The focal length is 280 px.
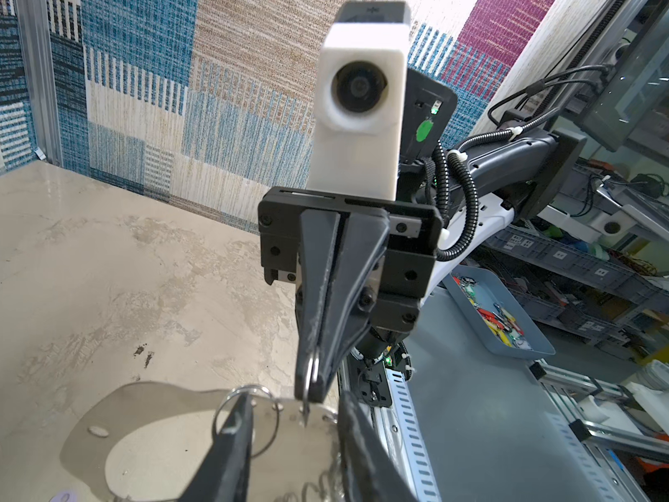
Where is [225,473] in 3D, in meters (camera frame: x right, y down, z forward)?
(-0.025, 0.047, 0.062)

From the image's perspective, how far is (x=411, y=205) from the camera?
0.516 ft

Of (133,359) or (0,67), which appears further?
(0,67)

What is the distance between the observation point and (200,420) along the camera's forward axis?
338mm

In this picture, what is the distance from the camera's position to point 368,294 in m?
0.149

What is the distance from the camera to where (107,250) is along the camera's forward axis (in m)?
0.451

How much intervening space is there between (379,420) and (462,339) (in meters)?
0.348

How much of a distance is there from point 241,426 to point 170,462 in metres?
0.321

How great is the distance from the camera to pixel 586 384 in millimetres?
734

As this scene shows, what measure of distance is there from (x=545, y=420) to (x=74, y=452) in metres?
0.781

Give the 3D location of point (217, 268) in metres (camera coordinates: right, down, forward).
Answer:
(-0.235, 0.032, 0.534)

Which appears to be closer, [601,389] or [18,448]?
[18,448]

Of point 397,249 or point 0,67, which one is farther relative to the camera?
point 0,67

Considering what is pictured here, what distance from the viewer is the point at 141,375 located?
0.341 m

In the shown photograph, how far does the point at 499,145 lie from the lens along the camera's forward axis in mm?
372

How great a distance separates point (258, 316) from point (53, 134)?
0.608 meters

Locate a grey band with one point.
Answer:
(126, 412)

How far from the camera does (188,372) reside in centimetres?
37.3
